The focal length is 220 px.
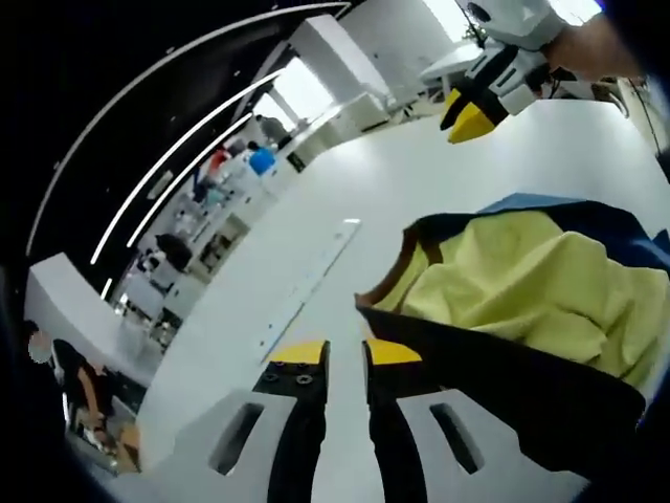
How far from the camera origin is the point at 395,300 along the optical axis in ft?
0.757

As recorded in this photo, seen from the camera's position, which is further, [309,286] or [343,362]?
[309,286]

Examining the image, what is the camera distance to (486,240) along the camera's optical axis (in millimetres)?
185

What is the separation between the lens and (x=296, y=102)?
179.14 inches

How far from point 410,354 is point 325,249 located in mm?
319

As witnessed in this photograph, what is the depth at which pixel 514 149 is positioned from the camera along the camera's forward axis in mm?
263

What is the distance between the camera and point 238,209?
6.402 feet

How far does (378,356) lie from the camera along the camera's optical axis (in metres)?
0.091

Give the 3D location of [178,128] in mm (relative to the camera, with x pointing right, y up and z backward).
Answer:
(-3253, 2299, -2988)

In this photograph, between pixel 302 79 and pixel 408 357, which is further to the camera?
pixel 302 79

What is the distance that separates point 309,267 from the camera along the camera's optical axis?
392mm

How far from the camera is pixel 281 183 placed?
2187 millimetres

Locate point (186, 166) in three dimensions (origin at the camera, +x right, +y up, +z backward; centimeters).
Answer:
(-420.6, 212.4, -456.6)

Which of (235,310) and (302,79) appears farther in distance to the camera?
(302,79)

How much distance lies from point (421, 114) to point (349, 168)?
220.3cm

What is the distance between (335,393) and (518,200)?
0.951 ft

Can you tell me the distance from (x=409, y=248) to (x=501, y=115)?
0.186 metres
